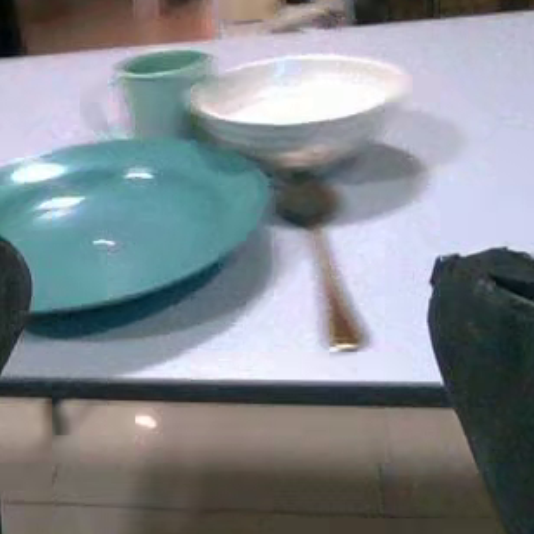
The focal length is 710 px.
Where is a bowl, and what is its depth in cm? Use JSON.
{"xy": [280, 110], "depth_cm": 56.5}
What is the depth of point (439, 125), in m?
0.56
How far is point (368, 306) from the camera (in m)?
0.37
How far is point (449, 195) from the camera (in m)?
0.46
